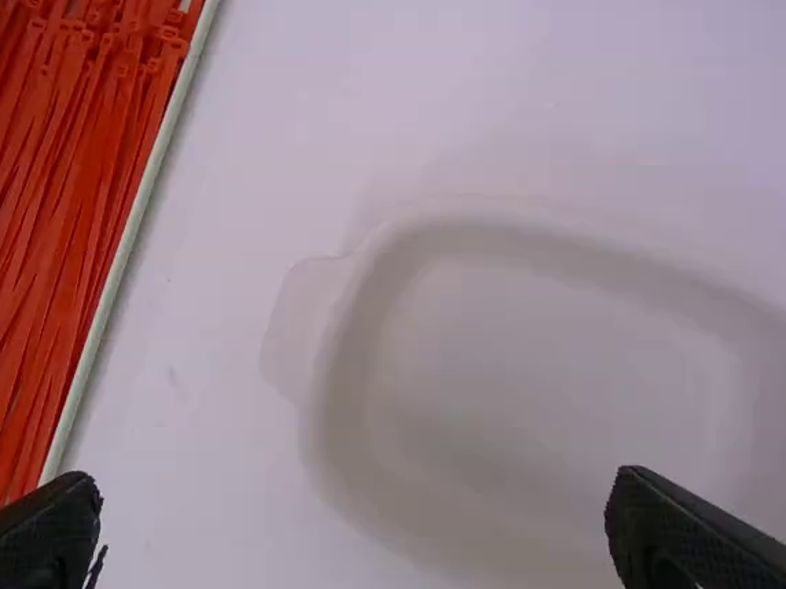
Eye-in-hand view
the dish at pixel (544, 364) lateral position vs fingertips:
Right by 8 cm.
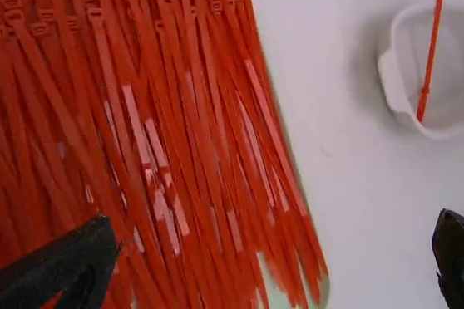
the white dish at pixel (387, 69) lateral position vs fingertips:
Right by 11 cm.
